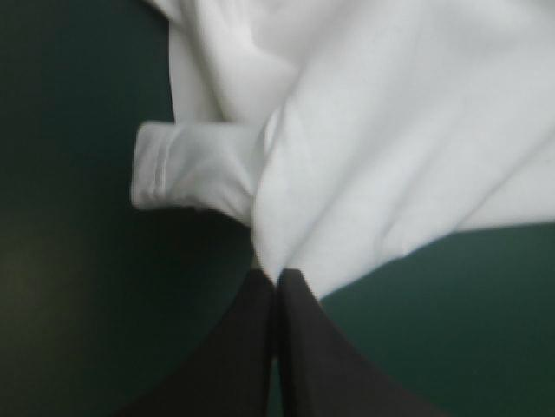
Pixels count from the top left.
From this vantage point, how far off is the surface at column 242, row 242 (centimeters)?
21
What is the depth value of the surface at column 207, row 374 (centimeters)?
7
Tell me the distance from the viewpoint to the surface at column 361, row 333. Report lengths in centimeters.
22
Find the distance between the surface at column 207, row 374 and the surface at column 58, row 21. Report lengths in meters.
0.18
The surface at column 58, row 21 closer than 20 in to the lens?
Yes
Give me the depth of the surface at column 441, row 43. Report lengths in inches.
8
